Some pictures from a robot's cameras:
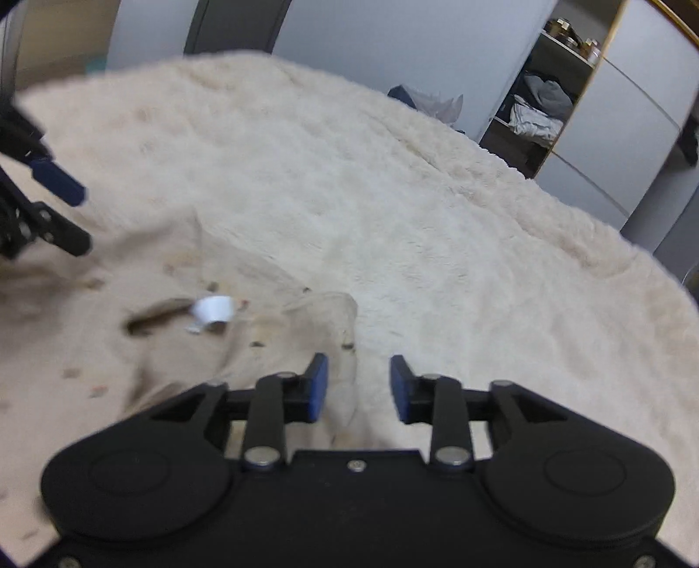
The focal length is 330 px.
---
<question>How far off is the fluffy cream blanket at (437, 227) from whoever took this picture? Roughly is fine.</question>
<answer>The range from the camera to the fluffy cream blanket at (437, 227) is 40 cm.</answer>
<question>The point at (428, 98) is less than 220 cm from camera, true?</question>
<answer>yes</answer>
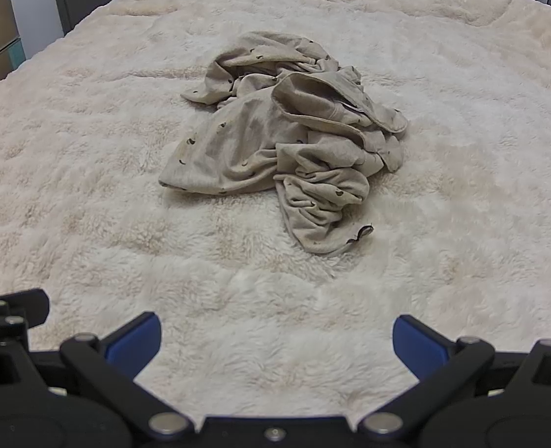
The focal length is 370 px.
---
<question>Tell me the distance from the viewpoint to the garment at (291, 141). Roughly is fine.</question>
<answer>From the lens, the garment at (291, 141) is about 38 cm away.</answer>
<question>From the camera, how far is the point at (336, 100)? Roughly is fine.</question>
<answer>By my estimate, the point at (336, 100) is 38 cm from the camera.</answer>
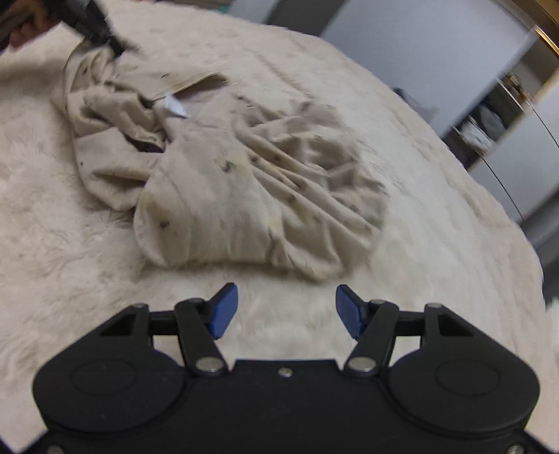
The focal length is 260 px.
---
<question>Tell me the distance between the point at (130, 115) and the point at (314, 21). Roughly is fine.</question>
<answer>The distance from the point at (130, 115) to the point at (314, 21) is 265 cm.</answer>
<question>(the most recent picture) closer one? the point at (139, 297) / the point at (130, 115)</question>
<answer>Of the two, the point at (139, 297) and the point at (130, 115), the one nearest the camera is the point at (139, 297).</answer>
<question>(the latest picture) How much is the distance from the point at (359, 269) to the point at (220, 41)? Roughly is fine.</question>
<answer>Going straight from the point at (359, 269) to the point at (220, 41) covers 54 cm.</answer>
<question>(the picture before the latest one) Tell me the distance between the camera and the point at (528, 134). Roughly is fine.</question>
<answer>The point at (528, 134) sits 48 cm from the camera.</answer>
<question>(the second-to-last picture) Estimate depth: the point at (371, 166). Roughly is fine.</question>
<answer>The depth of the point at (371, 166) is 36 cm.</answer>
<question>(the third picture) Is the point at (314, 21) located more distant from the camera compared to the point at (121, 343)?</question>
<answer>yes</answer>
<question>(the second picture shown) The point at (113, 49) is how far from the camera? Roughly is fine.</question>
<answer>The point at (113, 49) sits 70 cm from the camera.</answer>
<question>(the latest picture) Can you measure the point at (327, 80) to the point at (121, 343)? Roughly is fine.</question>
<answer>Straight-line distance, the point at (327, 80) to the point at (121, 343): 78 cm.</answer>
